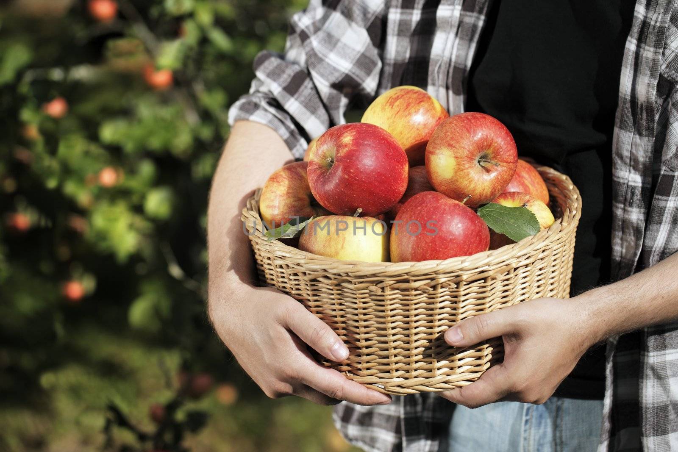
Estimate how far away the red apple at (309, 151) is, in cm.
139.0
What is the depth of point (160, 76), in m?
2.31
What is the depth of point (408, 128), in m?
1.24
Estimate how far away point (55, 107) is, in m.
2.23
